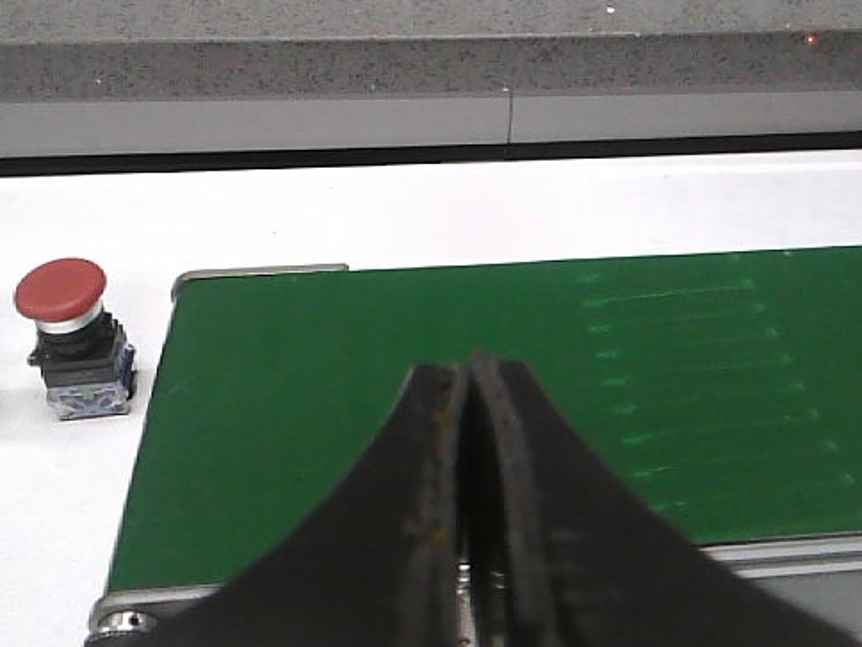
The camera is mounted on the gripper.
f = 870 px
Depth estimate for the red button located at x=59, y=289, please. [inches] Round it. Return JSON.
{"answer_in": 15}
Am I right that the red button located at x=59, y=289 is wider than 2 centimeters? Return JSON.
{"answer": true}
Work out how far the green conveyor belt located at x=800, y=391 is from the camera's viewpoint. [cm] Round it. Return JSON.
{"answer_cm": 35}
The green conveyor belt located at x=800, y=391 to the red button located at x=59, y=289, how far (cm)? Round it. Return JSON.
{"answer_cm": 32}
